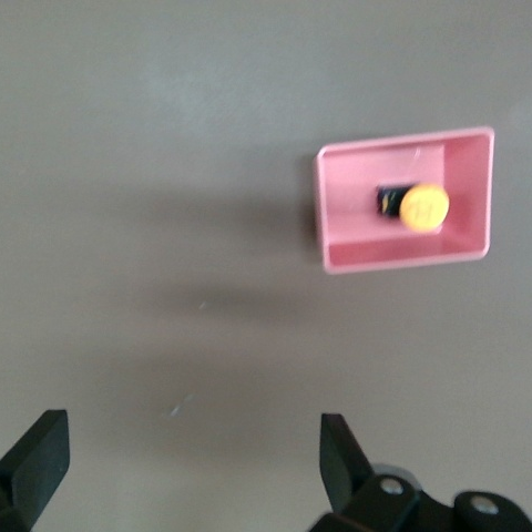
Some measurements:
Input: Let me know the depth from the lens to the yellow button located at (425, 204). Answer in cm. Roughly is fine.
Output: 36 cm.
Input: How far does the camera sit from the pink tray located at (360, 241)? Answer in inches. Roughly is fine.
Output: 17 in.
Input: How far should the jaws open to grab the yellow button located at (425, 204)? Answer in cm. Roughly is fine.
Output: 4 cm.
